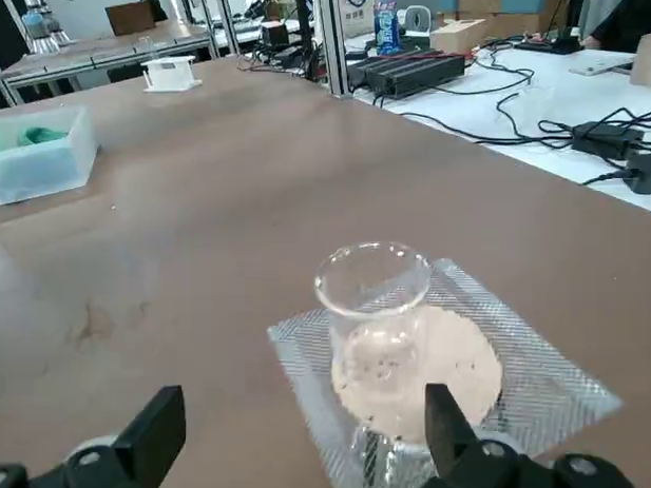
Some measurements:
Let me know the depth of the surface at 156,236. Report lengths in centimetres. Number only.
Answer:
61.4
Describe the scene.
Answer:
A clear cup-like container stands on a brown tabletop, by a round beige disc and a textured translucent sheet, with black gripper fingers at the bottom edge. A translucent tub sits at the left. Behind, a white table holds black cables, electronics and boxes.
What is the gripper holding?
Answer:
Nothing, it looks empty
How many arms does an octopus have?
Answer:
An octopus has eight arms.
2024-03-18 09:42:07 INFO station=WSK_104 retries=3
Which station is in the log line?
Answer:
The station is WSK_104.
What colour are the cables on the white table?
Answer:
Black
